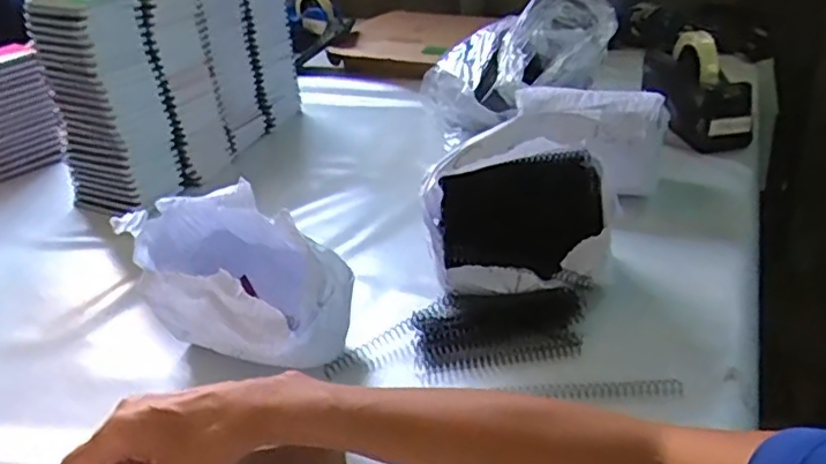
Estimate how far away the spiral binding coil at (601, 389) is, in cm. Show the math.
Endpoints: (505, 391), (683, 384)
Physical size ~ 15.1 cm
Size in pixels = sqrt((683 - 505)**2 + (391 - 384)**2) = 178 px
Focal length ~ 670 px
Depth = focal length * physical size / size in pixels = 670 * 15.1 / 178 = 56.8 cm
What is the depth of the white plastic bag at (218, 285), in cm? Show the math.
Endpoints: (157, 200), (336, 358)
Physical size ~ 22.6 cm
Size in pixels = sqrt((336 - 157)**2 + (358 - 200)**2) = 239 px
Depth = focal length * physical size / size in pixels = 670 * 22.6 / 239 = 63.4 cm
